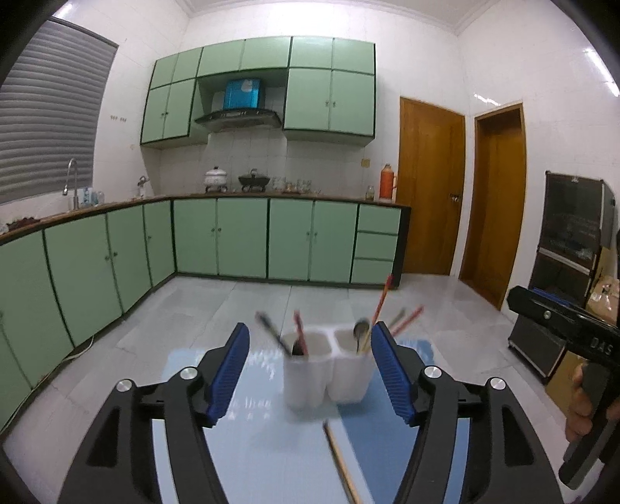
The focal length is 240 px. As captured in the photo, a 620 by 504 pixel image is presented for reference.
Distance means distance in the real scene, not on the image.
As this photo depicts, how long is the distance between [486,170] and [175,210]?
3362mm

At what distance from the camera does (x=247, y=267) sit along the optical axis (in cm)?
206.9

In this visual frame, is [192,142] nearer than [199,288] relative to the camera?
No

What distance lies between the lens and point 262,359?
449 mm

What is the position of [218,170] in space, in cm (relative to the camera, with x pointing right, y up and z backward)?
(-87.4, 89.3, -203.3)

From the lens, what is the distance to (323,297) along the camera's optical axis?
1919mm

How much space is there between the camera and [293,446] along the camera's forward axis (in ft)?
0.885

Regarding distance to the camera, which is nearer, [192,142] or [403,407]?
[403,407]

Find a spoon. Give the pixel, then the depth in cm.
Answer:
[361,333], 37.5 cm

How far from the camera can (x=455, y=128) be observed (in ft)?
6.827

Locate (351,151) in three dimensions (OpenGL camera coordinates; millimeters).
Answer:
(427, 1160, -2230)

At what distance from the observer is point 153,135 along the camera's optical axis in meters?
1.754

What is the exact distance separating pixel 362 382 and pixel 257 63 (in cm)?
242.3

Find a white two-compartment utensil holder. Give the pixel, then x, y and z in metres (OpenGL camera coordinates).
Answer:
(328, 370), at (0.026, -0.153, -0.319)

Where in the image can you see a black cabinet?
(570, 248)

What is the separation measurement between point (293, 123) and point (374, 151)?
0.937 m

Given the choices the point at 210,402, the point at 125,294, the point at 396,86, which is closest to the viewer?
the point at 210,402

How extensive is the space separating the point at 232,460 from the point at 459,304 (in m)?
2.214

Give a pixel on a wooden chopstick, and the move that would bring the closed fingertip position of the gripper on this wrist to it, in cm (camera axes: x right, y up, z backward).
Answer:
(340, 459), offset (4.2, -23.7, -11.5)

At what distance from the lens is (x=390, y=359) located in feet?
0.321

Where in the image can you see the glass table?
(255, 449)

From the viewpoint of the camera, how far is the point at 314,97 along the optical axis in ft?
5.510
